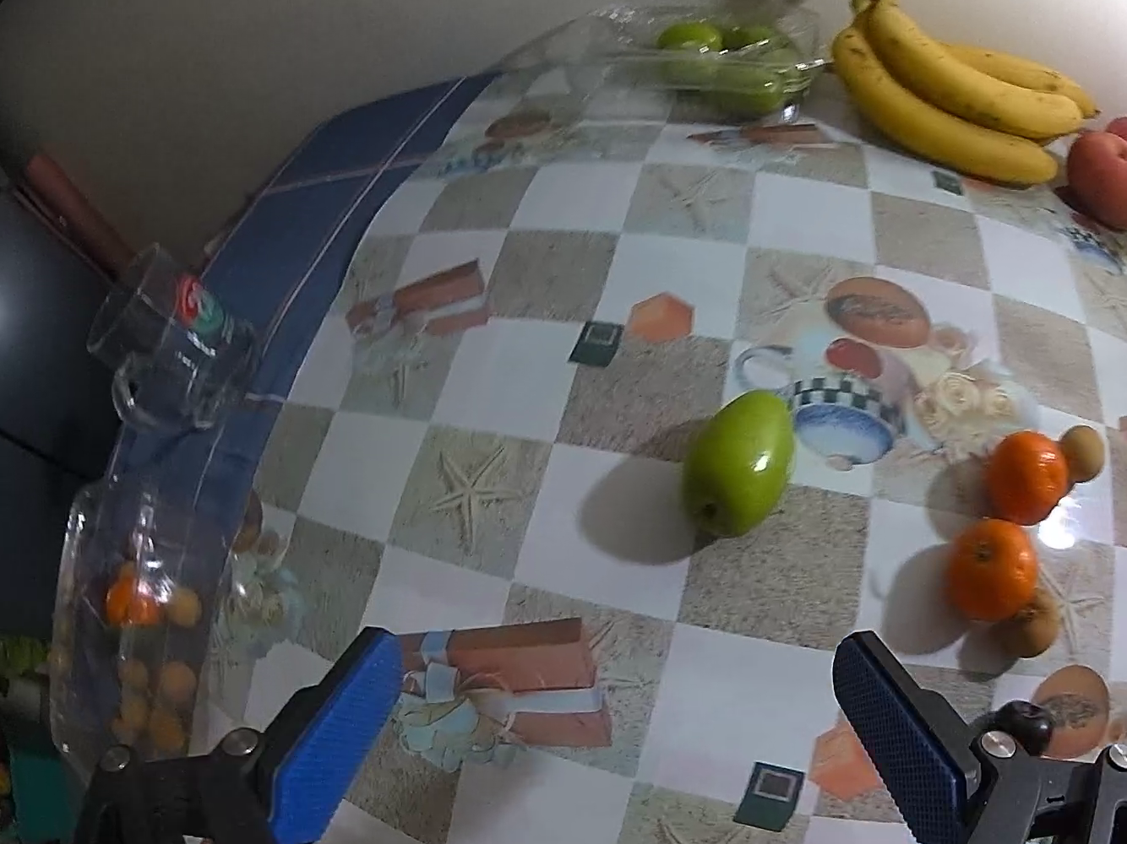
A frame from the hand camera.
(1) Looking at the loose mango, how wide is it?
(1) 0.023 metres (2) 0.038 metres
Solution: 2
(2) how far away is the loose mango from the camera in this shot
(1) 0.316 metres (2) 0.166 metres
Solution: 2
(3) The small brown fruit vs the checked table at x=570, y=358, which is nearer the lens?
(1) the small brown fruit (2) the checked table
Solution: 1
